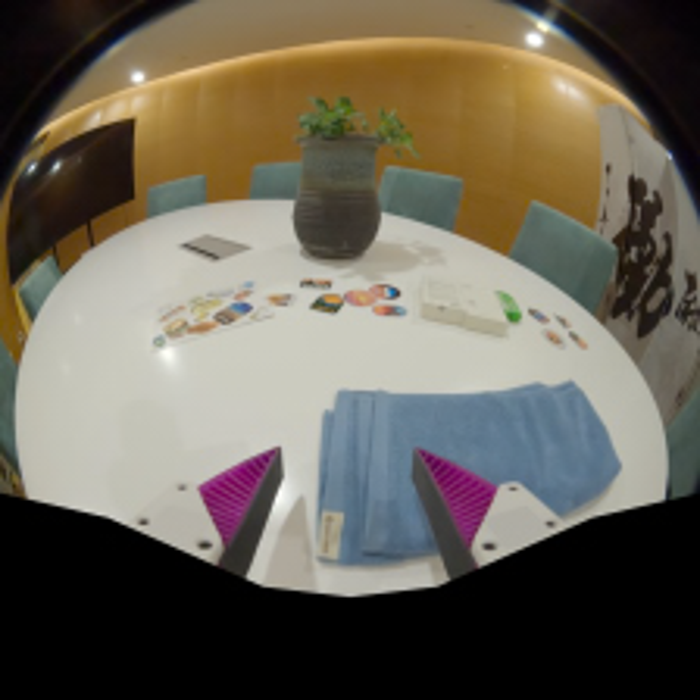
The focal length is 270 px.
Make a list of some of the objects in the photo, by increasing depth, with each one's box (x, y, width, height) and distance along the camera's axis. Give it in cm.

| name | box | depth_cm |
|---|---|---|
| blue towel | [362, 381, 260, 175] | 23.0 |
| blue towel | [316, 391, 81, 175] | 24.8 |
| green leafy plant | [300, 97, 119, 59] | 38.2 |
| sticker sheet | [153, 281, 119, 69] | 38.9 |
| white box | [422, 275, 87, 63] | 41.6 |
| green plastic object | [497, 291, 25, 31] | 44.6 |
| colorful round sticker | [344, 291, 31, 15] | 46.6 |
| colorful round sticker | [369, 284, 31, 16] | 49.0 |
| dark ceramic vase | [294, 134, 87, 125] | 49.9 |
| gray notebook | [181, 234, 69, 25] | 67.4 |
| teal chair | [378, 166, 84, 65] | 124.7 |
| teal chair | [147, 175, 59, 44] | 138.3 |
| teal chair | [250, 162, 50, 38] | 152.6 |

